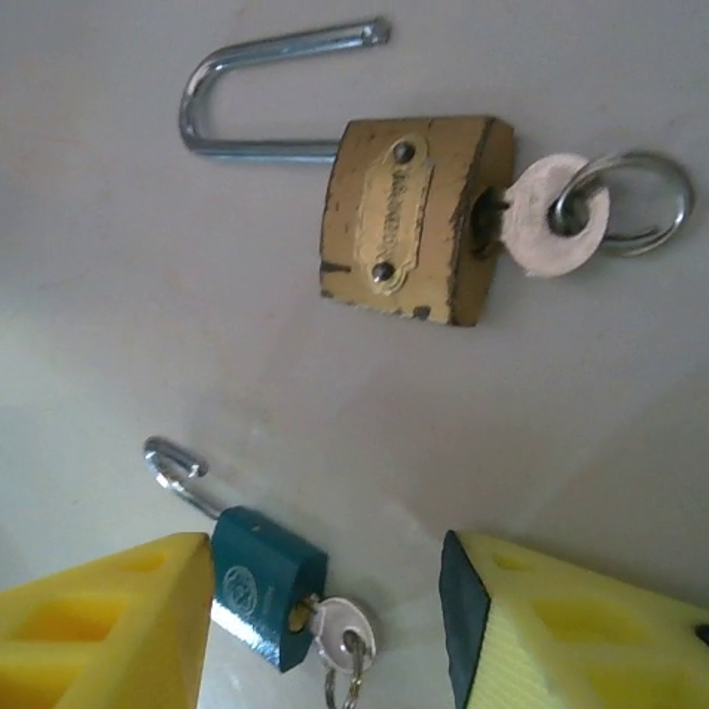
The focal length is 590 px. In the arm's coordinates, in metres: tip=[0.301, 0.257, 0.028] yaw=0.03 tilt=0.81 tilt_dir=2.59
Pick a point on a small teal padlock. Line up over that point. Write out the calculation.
Small teal padlock: pixel (265, 584)
Going straight down, the gripper lands at: (387, 535)
Gap right in the picture ≈ -0.021 m
Gap up in the picture ≈ -0.012 m
Picture right, in the arm's axes = (cos(yaw), sin(yaw)) = (cos(0.03), sin(0.03)) = (1.000, 0.030)
Picture up, in the arm's axes = (-sin(yaw), cos(yaw)) = (-0.030, 1.000)
Move = gap right * picture right + gap up * picture up = -0.021 * (1.000, 0.030) + (-0.012) * (-0.030, 1.000) = (-0.021, -0.013) m
Target = tip + move = (0.301, 0.257) + (-0.021, -0.013) = (0.280, 0.244) m
Length of the move = sqrt((-0.021)^2 + (-0.013)^2) = 0.025 m
Already lined up (within 0.02 m)? 0.025 >= 0.02, so no
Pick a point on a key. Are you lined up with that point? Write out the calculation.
Key: pixel (336, 629)
Going straight down, the gripper lands at: (387, 535)
Gap right in the picture ≈ -0.011 m
Gap up in the picture ≈ -0.022 m
Picture right, in the arm's axes = (cos(yaw), sin(yaw)) = (cos(0.03), sin(0.03)) = (1.000, 0.030)
Picture up, in the arm's axes = (-sin(yaw), cos(yaw)) = (-0.030, 1.000)
Move = gap right * picture right + gap up * picture up = -0.011 * (1.000, 0.030) + (-0.022) * (-0.030, 1.000) = (-0.010, -0.022) m
Target = tip + move = (0.301, 0.257) + (-0.010, -0.022) = (0.291, 0.235) m
Length of the move = sqrt((-0.010)^2 + (-0.022)^2) = 0.024 m
Lined up (within 0.02 m)? 0.024 >= 0.02, so no
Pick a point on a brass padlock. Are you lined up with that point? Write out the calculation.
Brass padlock: pixel (413, 220)
Going straight down, the gripper lands at: (387, 535)
Gap right in the picture ≈ 0.014 m
Gap up in the picture ≈ 0.054 m
Picture right, in the arm's axes = (cos(yaw), sin(yaw)) = (cos(0.03), sin(0.03)) = (1.000, 0.030)
Picture up, in the arm's axes = (-sin(yaw), cos(yaw)) = (-0.030, 1.000)
Move = gap right * picture right + gap up * picture up = 0.014 * (1.000, 0.030) + 0.054 * (-0.030, 1.000) = (0.012, 0.054) m
Target = tip + move = (0.301, 0.257) + (0.012, 0.054) = (0.313, 0.311) m
Length of the move = sqrt(0.012^2 + 0.054^2) = 0.055 m
Lined up (within 0.02 m)? 0.055 >= 0.02, so no
